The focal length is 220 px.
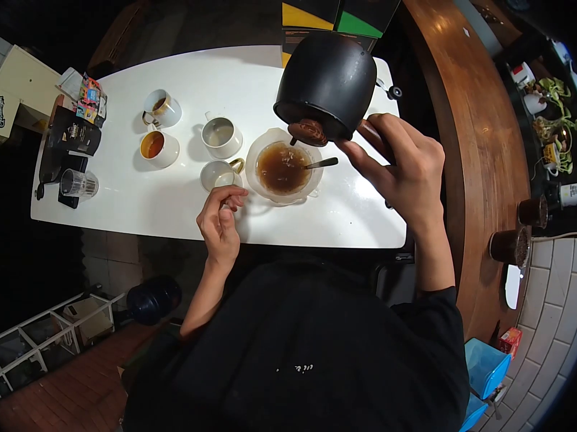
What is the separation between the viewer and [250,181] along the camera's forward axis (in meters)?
0.343

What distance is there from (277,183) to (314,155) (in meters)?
0.075

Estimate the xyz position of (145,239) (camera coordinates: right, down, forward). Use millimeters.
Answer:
(-1070, 181, 1419)

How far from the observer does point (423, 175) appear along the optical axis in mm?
153

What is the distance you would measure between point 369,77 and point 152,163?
1.850 ft

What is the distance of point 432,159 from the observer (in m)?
0.149

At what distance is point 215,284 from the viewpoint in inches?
13.61

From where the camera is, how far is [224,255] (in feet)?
1.060

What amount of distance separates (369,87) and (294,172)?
21.3cm

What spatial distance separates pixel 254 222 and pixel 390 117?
40.6cm

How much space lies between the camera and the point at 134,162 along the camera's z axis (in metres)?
0.507

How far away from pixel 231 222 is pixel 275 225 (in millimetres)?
227

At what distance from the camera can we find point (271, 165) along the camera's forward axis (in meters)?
0.362

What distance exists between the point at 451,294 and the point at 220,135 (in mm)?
591

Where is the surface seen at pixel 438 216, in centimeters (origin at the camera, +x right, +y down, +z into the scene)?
(17.0, 0.0, 20.8)

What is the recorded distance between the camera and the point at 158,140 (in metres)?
0.489

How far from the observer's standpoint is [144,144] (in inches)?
17.86

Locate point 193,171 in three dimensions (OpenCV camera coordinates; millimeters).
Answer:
(-246, -116, 531)
